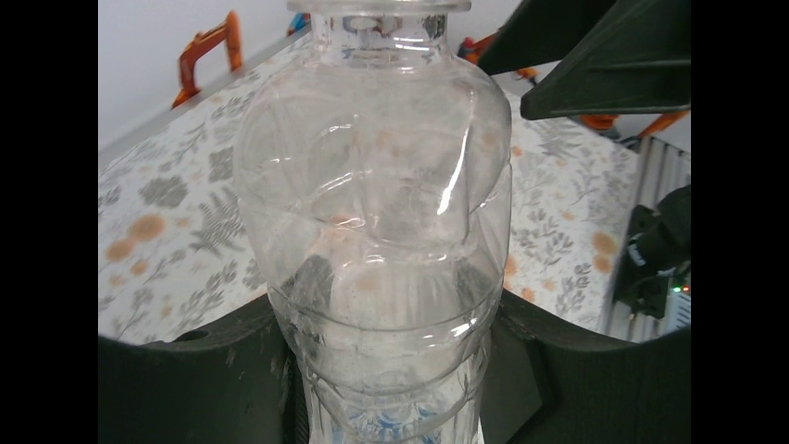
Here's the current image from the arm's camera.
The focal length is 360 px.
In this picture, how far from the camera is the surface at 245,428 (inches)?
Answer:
2.9 inches.
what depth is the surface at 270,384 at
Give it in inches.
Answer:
3.3 inches.
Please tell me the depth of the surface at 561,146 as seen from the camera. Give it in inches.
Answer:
26.6 inches.
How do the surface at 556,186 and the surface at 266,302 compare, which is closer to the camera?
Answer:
The surface at 266,302.
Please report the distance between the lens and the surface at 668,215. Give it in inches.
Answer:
19.1 inches.
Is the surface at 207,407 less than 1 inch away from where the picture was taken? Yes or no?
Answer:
No.
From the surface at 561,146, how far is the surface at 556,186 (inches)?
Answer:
4.2 inches.
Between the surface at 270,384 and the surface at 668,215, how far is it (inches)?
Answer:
22.4 inches.
